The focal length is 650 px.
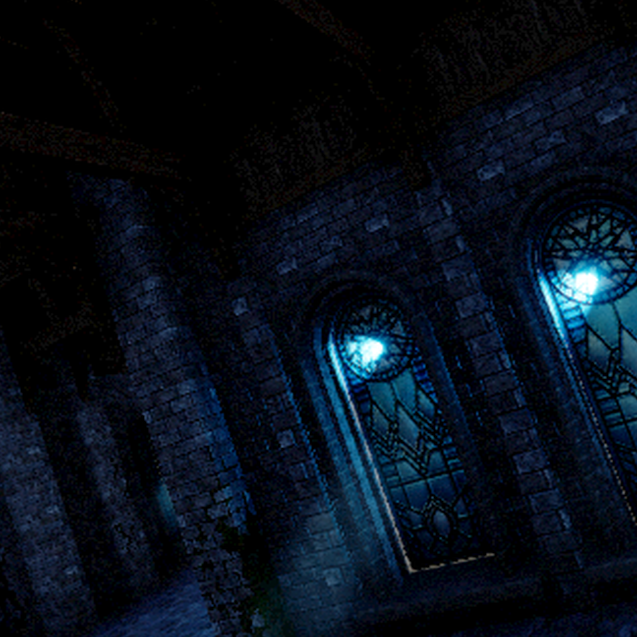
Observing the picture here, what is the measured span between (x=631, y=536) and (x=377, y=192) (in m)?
5.00

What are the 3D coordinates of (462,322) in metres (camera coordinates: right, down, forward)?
(1.76, 0.05, 7.70)

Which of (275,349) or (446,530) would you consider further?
(275,349)

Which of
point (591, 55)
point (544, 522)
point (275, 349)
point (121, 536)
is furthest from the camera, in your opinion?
point (121, 536)

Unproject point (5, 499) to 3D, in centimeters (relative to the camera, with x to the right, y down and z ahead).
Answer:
(-755, 441, 1671)

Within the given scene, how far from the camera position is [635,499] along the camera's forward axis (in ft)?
24.0

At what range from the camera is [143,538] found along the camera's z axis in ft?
59.2

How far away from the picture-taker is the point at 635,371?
23.7 feet

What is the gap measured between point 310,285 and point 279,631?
15.5ft

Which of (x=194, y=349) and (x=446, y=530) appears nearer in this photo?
(x=446, y=530)

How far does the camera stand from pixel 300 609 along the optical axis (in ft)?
30.2

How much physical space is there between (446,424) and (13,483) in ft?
40.0

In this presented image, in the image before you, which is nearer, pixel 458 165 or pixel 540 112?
pixel 540 112

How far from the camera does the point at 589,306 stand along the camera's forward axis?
741 centimetres

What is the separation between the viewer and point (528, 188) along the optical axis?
23.9 feet

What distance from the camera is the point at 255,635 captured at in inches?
353

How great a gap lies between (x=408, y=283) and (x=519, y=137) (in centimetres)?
218

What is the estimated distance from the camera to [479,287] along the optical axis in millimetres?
7573

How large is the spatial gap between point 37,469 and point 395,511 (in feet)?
35.3

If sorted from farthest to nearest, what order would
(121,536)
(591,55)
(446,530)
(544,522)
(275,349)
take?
(121,536), (275,349), (446,530), (544,522), (591,55)

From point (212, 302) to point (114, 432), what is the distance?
424 inches

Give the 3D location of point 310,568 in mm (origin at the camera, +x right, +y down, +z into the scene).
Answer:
(-75, 3448, 9061)

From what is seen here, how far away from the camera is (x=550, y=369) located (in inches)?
278
